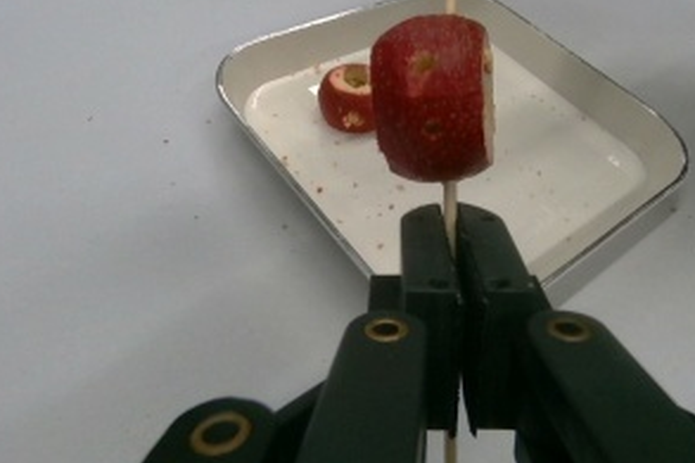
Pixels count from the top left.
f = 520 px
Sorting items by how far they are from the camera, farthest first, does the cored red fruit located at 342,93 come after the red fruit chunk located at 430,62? no
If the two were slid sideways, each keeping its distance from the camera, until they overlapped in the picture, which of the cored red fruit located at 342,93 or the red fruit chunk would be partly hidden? the cored red fruit
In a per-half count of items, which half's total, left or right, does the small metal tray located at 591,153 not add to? left
